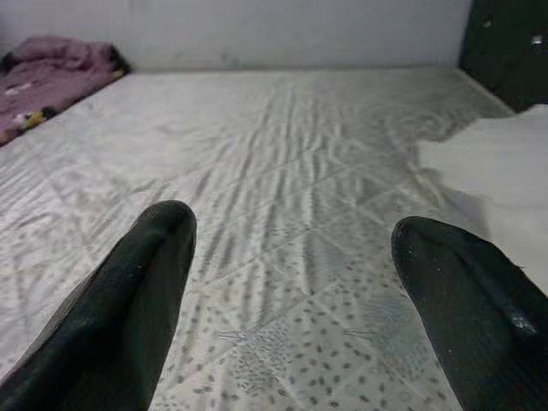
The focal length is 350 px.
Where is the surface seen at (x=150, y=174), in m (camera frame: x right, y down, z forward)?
(-0.256, -0.062, 0.715)

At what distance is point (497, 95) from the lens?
94.1cm

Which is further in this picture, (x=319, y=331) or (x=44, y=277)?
(x=44, y=277)

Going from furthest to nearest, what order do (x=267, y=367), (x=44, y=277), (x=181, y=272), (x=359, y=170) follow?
1. (x=359, y=170)
2. (x=44, y=277)
3. (x=267, y=367)
4. (x=181, y=272)

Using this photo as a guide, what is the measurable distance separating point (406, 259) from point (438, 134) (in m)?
0.80

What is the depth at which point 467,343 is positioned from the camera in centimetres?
7.0

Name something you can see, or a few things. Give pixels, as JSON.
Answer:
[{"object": "crumpled pink blanket", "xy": [51, 74]}]

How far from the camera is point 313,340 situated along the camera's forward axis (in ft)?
1.27

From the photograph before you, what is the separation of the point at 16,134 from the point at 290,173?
2.519 feet

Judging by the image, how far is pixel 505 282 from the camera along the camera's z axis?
0.06 metres

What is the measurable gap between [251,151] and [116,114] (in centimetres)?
50.0

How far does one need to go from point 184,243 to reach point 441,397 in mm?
350

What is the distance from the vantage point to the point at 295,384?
34.9 cm

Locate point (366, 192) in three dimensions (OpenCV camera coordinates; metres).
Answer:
(0.165, -0.022, 0.625)

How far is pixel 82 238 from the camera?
1.827 feet

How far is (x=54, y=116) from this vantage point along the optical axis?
103.2 centimetres

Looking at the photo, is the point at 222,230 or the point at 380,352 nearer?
the point at 380,352

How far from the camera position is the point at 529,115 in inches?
21.21
